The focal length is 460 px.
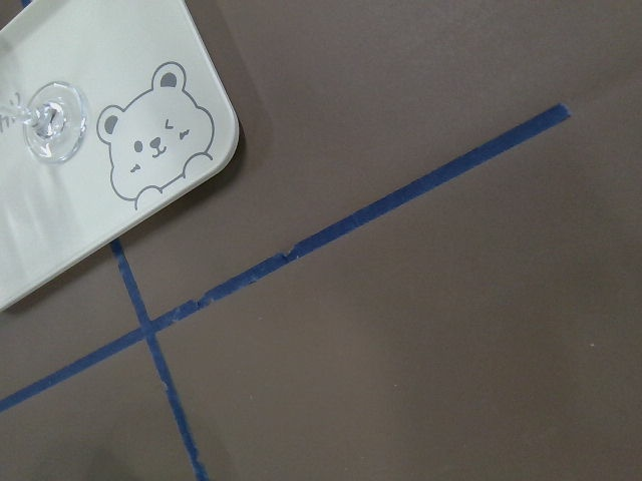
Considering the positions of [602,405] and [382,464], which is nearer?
[602,405]

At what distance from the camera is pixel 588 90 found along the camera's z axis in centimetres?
26.1

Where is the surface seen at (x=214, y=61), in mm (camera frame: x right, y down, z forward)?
(-81, -133, 346)

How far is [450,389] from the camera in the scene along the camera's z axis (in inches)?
11.10

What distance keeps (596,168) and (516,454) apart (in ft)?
0.556

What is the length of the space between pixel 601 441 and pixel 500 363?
65mm

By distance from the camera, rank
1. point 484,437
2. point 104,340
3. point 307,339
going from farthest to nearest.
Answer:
point 104,340 > point 307,339 > point 484,437

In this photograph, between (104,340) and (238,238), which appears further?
(104,340)

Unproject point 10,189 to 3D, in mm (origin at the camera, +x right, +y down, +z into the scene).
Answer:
(-280, -44, 415)

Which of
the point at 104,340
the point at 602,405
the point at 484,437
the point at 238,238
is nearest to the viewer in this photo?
the point at 602,405

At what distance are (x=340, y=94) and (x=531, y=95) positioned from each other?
118 mm

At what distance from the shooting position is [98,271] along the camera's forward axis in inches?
14.89

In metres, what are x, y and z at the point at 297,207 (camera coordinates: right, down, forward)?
(-0.017, -0.021, 0.320)

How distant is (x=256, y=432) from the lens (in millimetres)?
325

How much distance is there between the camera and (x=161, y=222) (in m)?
0.358

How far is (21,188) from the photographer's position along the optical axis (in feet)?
1.344

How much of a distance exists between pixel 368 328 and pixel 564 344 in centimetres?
11.3

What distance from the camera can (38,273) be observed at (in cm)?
39.8

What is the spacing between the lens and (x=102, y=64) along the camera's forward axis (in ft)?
1.253

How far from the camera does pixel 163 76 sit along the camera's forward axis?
0.360 m

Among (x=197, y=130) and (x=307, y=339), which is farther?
(x=197, y=130)

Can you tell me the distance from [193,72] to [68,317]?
0.226 m

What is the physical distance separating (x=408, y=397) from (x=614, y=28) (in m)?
0.245
